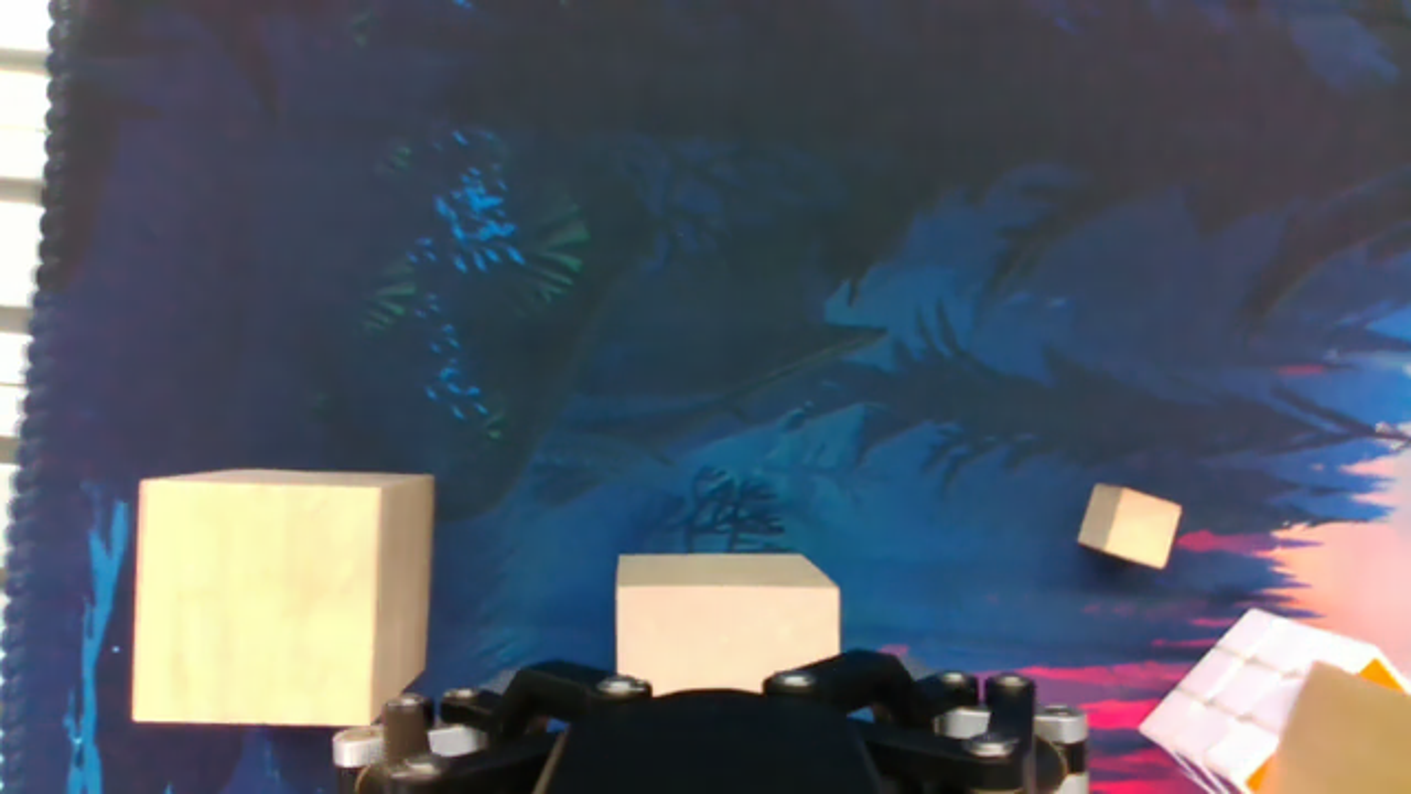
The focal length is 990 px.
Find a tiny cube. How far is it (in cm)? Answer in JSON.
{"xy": [1129, 521], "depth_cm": 30.9}
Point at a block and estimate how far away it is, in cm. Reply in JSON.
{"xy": [281, 552], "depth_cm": 25.4}
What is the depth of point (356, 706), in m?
0.254
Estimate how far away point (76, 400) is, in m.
0.308
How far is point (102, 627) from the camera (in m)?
0.307
